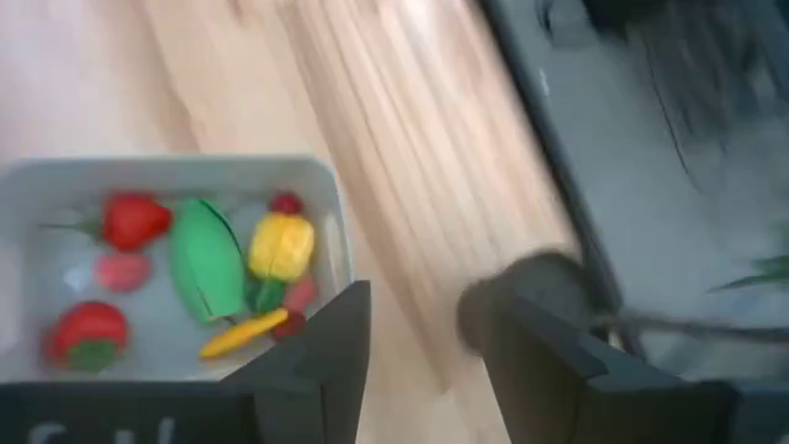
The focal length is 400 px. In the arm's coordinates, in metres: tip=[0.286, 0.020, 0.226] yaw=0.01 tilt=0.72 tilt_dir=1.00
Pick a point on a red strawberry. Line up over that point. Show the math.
Red strawberry: pixel (138, 220)
Going straight down, the gripper lands at: (279, 307)
Gap right in the picture: about -0.099 m
Gap up in the picture: about 0.057 m
Picture right, in the arm's axes = (cos(yaw), sin(yaw)) = (cos(0.01), sin(0.01)) = (1.000, 0.010)
Picture up, in the arm's axes = (-sin(yaw), cos(yaw)) = (-0.010, 1.000)
Move = gap right * picture right + gap up * picture up = -0.099 * (1.000, 0.010) + 0.057 * (-0.010, 1.000) = (-0.100, 0.056) m
New position = tip + move = (0.286, 0.020) + (-0.100, 0.056) = (0.186, 0.076) m
Length of the move = sqrt((-0.100)^2 + 0.056^2) = 0.115 m
Already lined up (within 0.02 m)? 0.115 >= 0.02, so no
